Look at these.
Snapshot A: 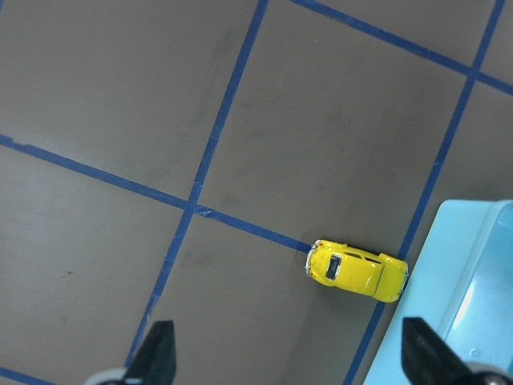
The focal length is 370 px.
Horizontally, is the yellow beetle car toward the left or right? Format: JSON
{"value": "right"}
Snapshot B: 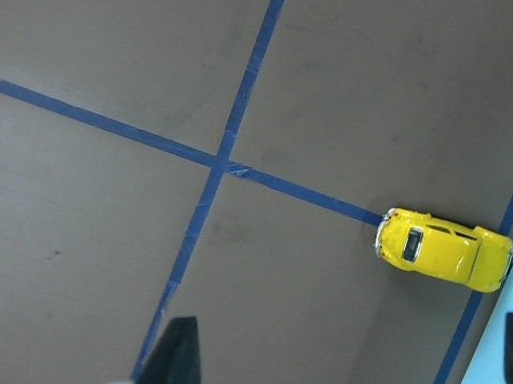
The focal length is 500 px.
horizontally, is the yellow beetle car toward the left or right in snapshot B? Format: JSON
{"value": "right"}
